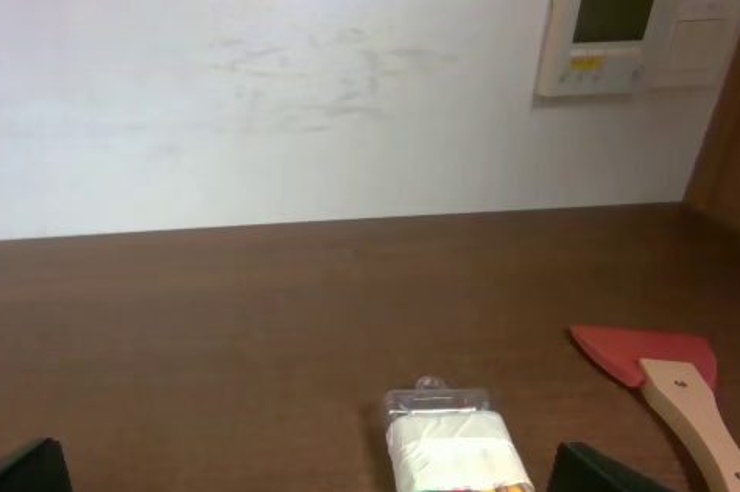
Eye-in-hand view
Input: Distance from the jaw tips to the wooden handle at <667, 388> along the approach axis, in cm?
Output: 20.1 cm
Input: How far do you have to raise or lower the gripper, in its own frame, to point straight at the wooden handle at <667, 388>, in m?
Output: 0.133 m down
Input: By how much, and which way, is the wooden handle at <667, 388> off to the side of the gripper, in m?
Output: 0.239 m right
